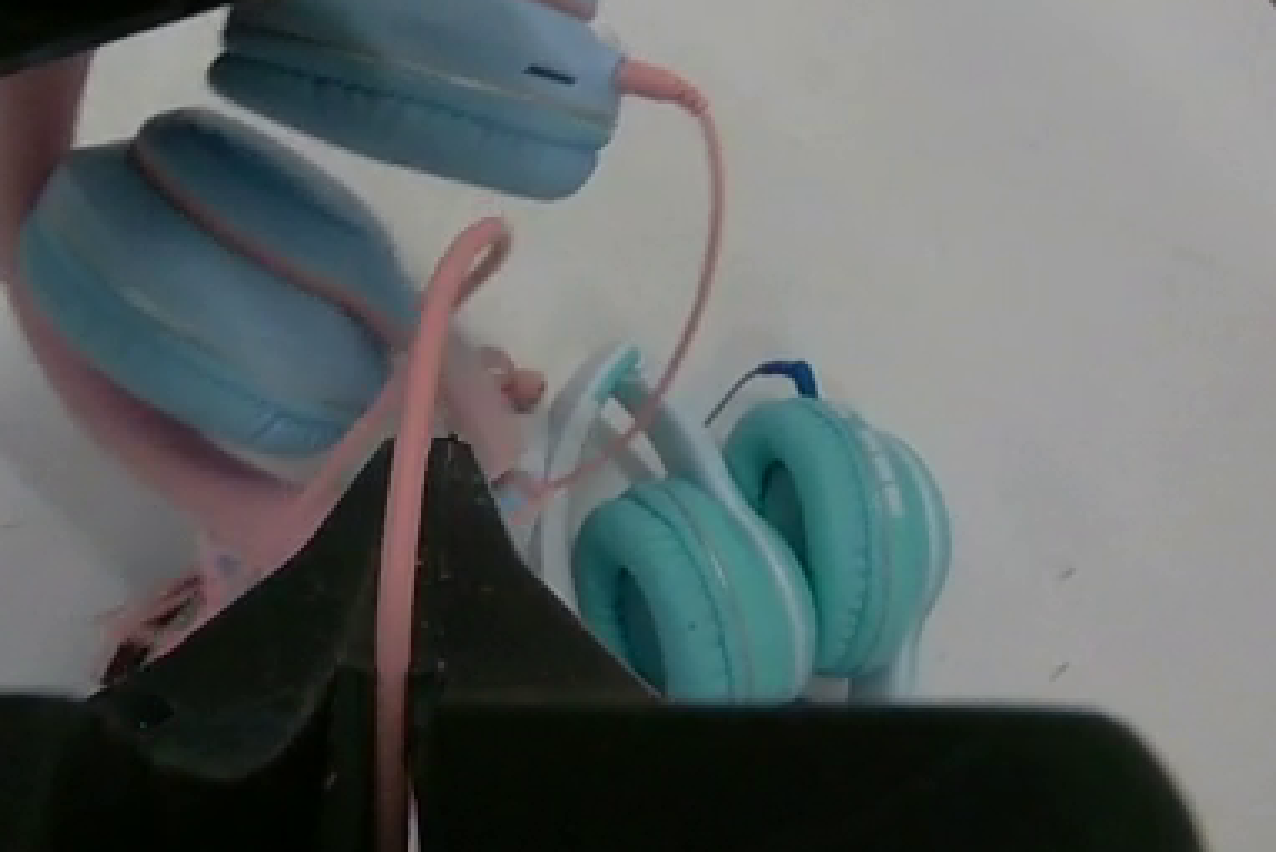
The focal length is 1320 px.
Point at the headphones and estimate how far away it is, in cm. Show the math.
Location: (763, 569)
Opposite edges: (541, 511), (946, 553)
Apparent size = √((946 - 541)² + (553 - 511)²) = 407 px
True size ≈ 12.8 cm
Distance from the camera = focal length · true size / apparent size = 1320 · 12.8 / 407 = 41.5 cm
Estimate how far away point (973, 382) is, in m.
0.512
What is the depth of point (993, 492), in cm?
50.1
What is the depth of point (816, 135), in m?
0.521
